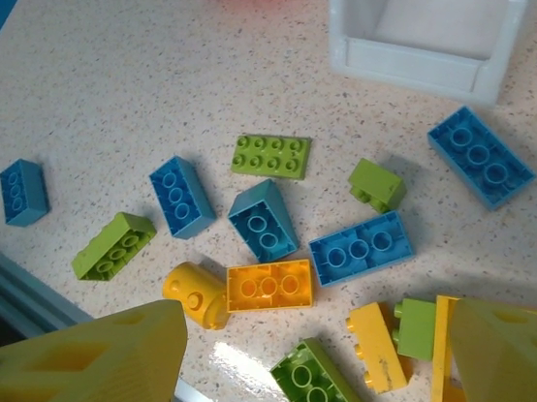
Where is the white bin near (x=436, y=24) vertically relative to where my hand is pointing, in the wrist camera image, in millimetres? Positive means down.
-49
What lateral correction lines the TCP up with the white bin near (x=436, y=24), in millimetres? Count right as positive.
96
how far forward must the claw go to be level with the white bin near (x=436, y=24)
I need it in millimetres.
252
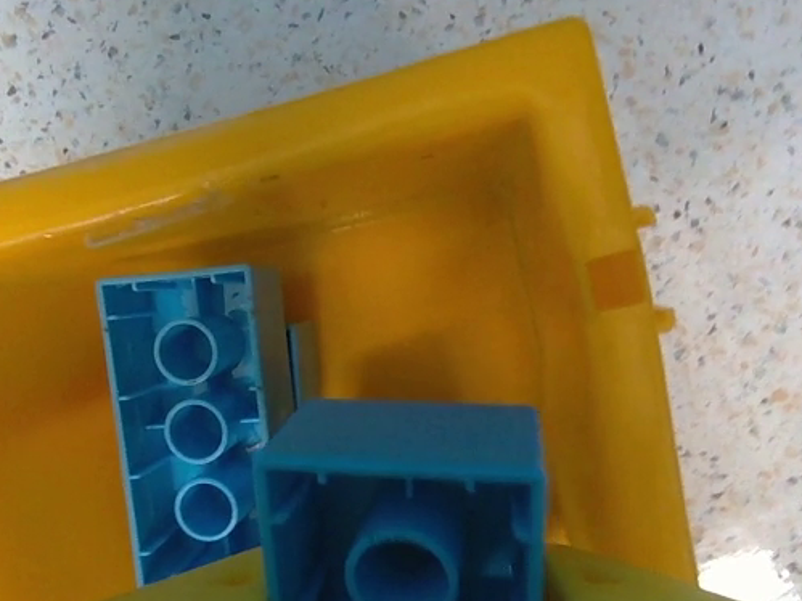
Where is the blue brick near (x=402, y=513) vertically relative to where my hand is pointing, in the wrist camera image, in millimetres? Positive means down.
-20
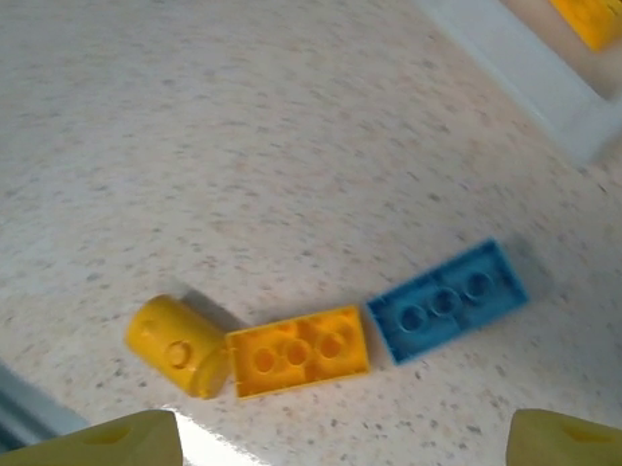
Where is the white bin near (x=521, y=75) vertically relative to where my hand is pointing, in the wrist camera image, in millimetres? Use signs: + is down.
-36
